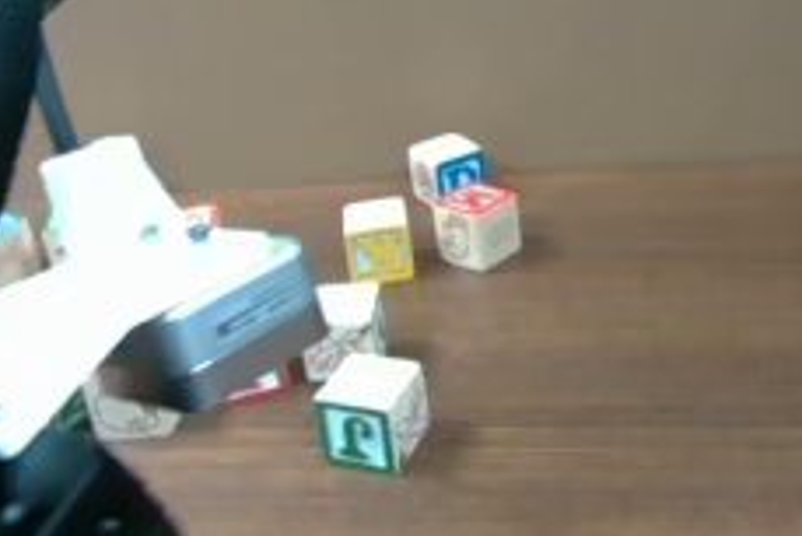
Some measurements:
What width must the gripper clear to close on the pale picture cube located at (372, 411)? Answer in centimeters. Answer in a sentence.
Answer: The width across the pale picture cube located at (372, 411) works out to 4.2 centimeters.
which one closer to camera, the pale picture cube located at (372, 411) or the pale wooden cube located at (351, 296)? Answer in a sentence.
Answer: Weighing the pale picture cube located at (372, 411) against the pale wooden cube located at (351, 296) for camera distance, the nearer is the pale picture cube.
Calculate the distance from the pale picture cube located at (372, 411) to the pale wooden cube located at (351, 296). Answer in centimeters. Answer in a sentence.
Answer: The pale wooden cube located at (351, 296) lies at a distance from the pale picture cube located at (372, 411) of about 7.8 centimeters.
